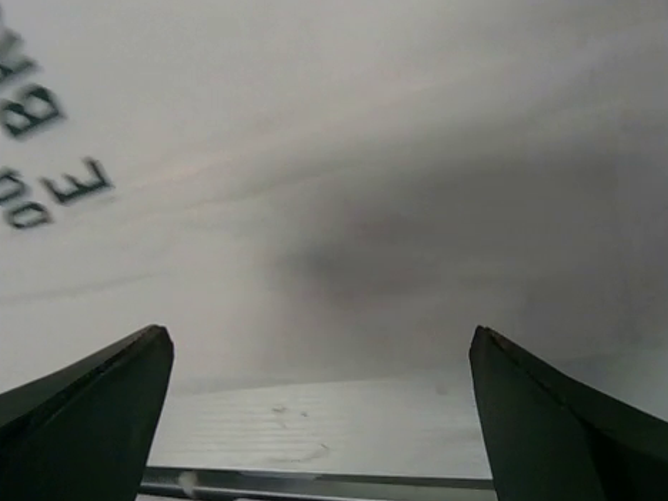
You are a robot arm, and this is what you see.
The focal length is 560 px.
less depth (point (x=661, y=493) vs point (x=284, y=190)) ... Point (x=661, y=493)
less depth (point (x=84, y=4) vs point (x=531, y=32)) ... Point (x=531, y=32)
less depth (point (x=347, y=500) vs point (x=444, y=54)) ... Point (x=444, y=54)
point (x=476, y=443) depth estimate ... 23.0 cm
